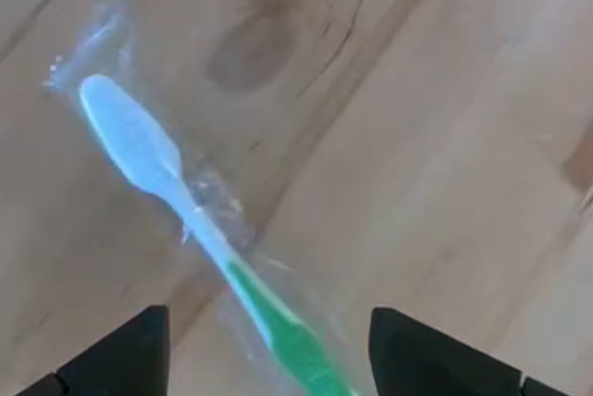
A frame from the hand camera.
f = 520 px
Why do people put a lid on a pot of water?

A lid traps heat, so the water boils faster.

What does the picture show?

A toothbrush in a clear plastic wrapper lies on a wooden surface, with two dark gripper fingers at the bottom edge.

Please report the distance between the lens and the green-and-white toothbrush @ (241, 293).

~147 millimetres

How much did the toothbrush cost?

Can't tell from the photo.

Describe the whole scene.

A wrapped toothbrush lies diagonally on a light wooden surface with visible grain and knots. Two black gripper fingers reach in from the bottom of the view, on either side of the handle's lower end. The rest of the surface is clear.

If I wanted my jaws lined up with the green-and-white toothbrush @ (241, 293), how far would I slide sideways?

Left: 4 millimetres

